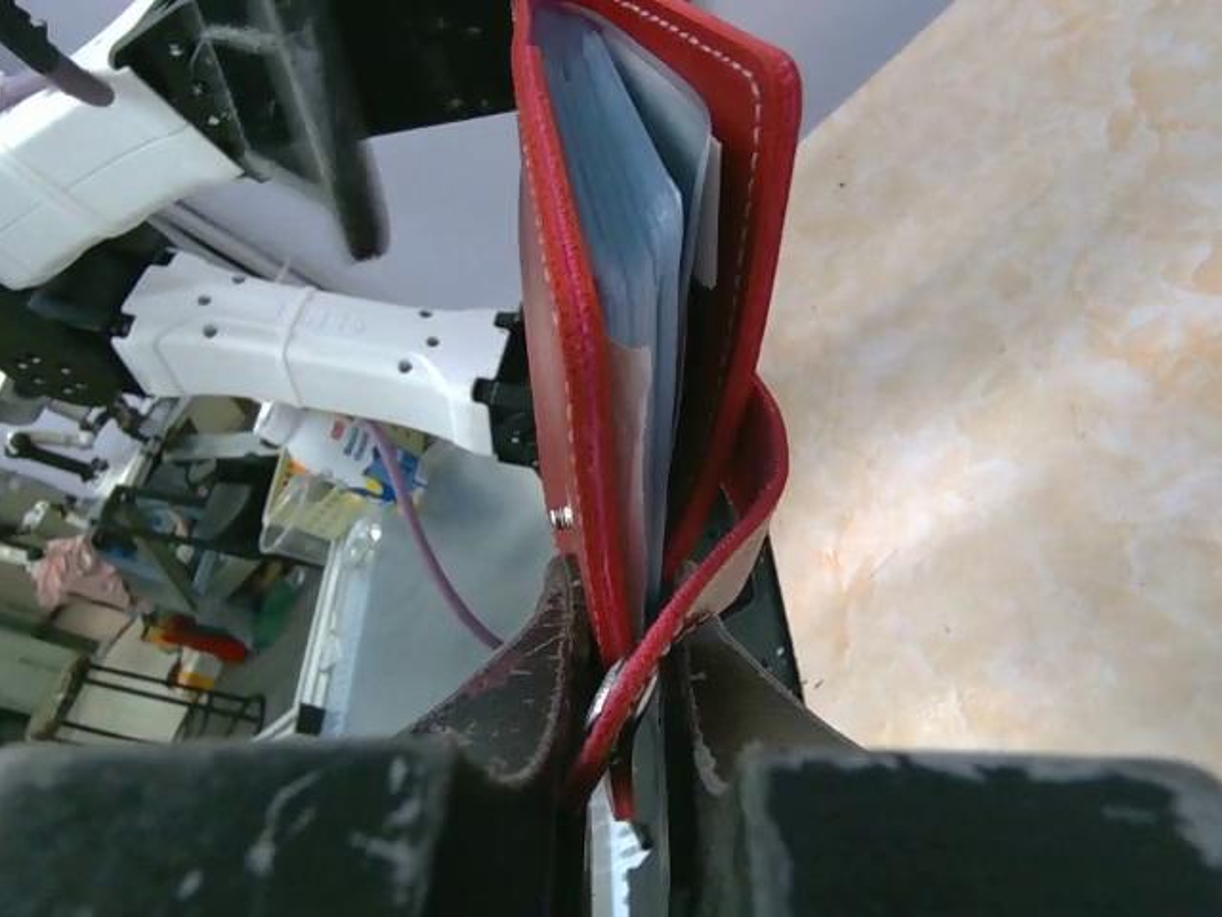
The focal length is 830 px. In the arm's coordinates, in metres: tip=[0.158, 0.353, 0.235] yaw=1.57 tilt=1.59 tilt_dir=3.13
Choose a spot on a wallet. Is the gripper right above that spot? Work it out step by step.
Wallet: pixel (737, 71)
Where the gripper would land: (1111, 848)
Offset right in the picture ≈ 0.069 m (measured in the arm's xy plane; from this camera angle, the point appears left of the landing spot)
Offset up in the picture ≈ 0.008 m
Picture right, in the arm's axes = (cos(yaw), sin(yaw)) = (cos(1.57), sin(1.57)) = (0.001, 1.000)
Picture up, in the arm's axes = (-sin(yaw), cos(yaw)) = (-1.000, 0.001)
Move = offset right × picture right + offset up × picture up = 0.069 × (0.001, 1.000) + 0.008 × (-1.000, 0.001) = (-0.008, 0.069) m
Goal = tip + move = (0.158, 0.353) + (-0.008, 0.069) = (0.150, 0.422) m
Length of the move = √((-0.008)² + 0.069²) = 0.069 m
Lined up (within 0.02 m)? 0.069 ≥ 0.02, so no
